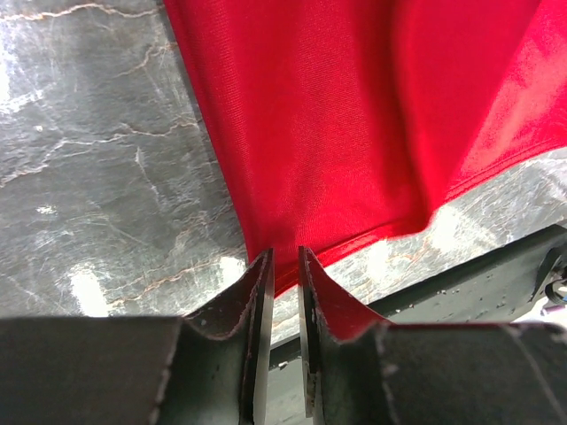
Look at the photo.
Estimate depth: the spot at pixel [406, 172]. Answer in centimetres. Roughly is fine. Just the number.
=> 16
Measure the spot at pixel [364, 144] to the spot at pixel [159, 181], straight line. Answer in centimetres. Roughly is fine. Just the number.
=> 8
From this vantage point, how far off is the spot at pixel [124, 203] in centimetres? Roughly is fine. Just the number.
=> 11
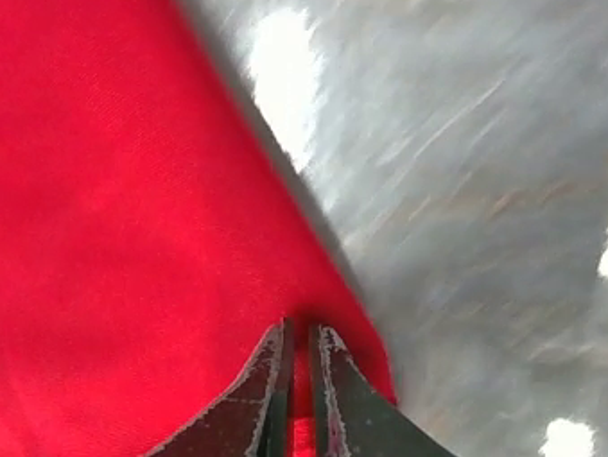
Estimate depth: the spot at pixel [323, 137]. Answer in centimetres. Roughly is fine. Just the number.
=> 14
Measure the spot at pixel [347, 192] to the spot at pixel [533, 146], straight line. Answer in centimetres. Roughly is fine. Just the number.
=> 4
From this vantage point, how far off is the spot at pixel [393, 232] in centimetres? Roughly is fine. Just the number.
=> 14
